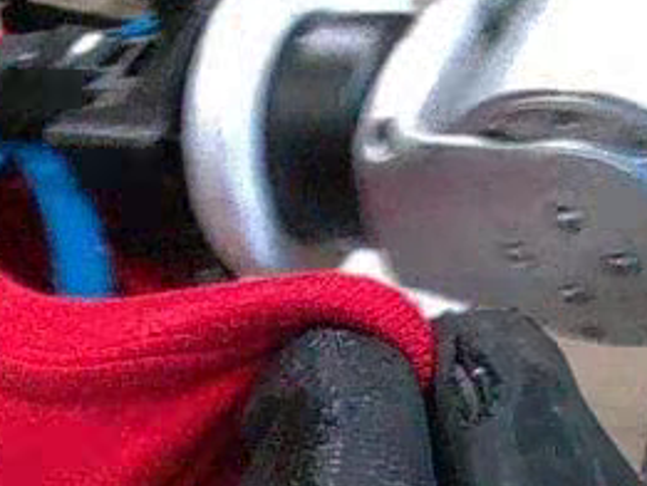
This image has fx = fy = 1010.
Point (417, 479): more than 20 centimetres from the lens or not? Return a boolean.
false
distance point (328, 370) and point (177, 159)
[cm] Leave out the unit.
11
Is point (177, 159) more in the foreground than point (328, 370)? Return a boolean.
false
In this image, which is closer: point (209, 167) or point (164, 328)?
point (164, 328)
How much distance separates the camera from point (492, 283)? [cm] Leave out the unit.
18
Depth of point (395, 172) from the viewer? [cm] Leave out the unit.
17
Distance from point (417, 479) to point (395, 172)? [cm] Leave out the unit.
11
